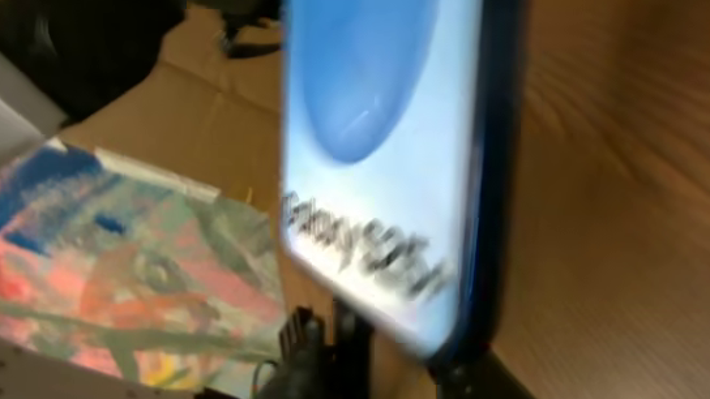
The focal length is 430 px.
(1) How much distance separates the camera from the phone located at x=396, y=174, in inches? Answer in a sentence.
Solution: The distance from the camera to the phone located at x=396, y=174 comes out to 2.8 inches.
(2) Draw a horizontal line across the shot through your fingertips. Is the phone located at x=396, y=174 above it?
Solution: Yes.
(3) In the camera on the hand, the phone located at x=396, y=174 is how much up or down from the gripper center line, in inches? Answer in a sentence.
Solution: In the end effector's frame, the phone located at x=396, y=174's up/down displacement from the approach line is 1.8 inches up.
